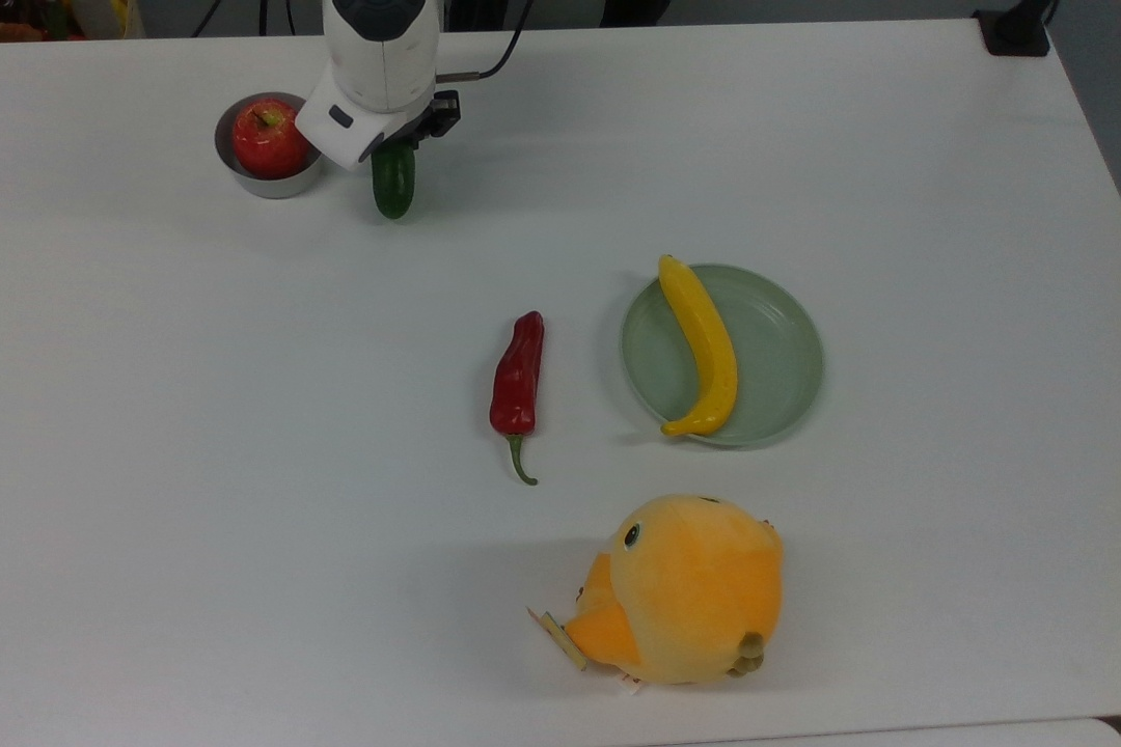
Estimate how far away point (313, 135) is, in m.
0.779
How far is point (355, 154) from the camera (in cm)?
77.7
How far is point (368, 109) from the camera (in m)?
0.765
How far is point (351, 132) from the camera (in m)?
0.773
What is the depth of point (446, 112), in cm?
89.5
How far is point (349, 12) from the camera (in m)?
0.634
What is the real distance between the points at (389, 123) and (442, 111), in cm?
13.9
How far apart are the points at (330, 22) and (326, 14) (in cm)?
1.0
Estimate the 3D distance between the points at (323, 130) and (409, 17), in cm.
16.5
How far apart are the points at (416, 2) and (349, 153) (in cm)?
17.0
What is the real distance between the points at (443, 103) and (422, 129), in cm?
5.4
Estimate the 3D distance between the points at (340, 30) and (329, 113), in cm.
13.0
